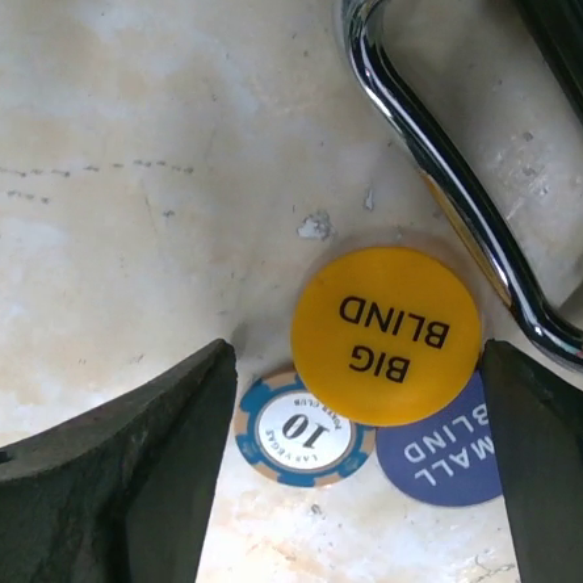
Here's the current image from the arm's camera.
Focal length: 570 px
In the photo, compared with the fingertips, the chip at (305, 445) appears lower.
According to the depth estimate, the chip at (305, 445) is 163 mm from the camera.
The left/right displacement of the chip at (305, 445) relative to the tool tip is 17 mm to the left.
